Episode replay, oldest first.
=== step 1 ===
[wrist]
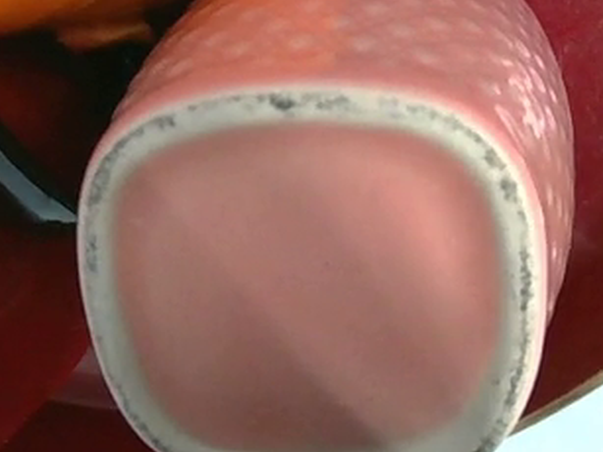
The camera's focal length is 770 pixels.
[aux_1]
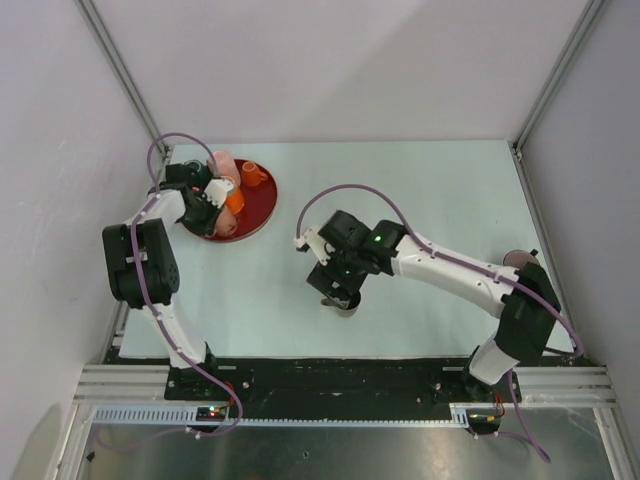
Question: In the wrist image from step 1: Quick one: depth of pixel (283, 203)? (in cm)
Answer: Approximately 7.5 centimeters.

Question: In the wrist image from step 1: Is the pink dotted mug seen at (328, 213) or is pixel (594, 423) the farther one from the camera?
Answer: Pixel (594, 423).

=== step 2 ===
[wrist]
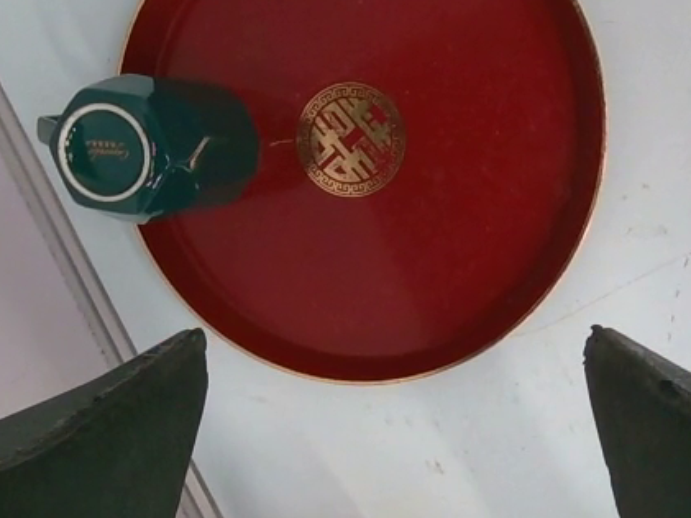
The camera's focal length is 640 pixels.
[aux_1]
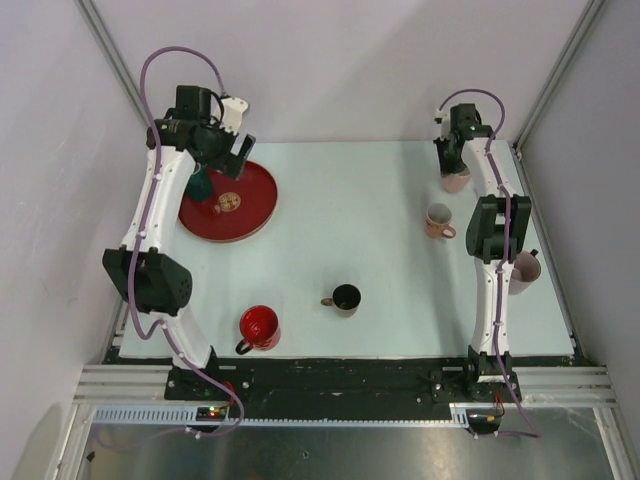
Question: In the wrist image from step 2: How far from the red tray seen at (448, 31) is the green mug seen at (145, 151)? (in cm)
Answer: Approximately 18.5 centimeters.

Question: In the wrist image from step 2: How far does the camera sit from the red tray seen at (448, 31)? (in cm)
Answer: Approximately 37.4 centimeters.

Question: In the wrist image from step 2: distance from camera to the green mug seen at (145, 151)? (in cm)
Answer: Approximately 31.7 centimeters.

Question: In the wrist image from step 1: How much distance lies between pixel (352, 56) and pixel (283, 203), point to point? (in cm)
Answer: Approximately 1.6 centimeters.

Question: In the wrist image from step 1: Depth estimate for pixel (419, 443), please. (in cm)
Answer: Approximately 8.1 centimeters.

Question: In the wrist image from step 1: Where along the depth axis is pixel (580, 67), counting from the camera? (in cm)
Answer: Approximately 13.9 centimeters.

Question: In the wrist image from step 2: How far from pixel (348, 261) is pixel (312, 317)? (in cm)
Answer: Approximately 4.7 centimeters.

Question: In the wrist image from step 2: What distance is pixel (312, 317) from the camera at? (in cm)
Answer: Approximately 43.3 centimeters.

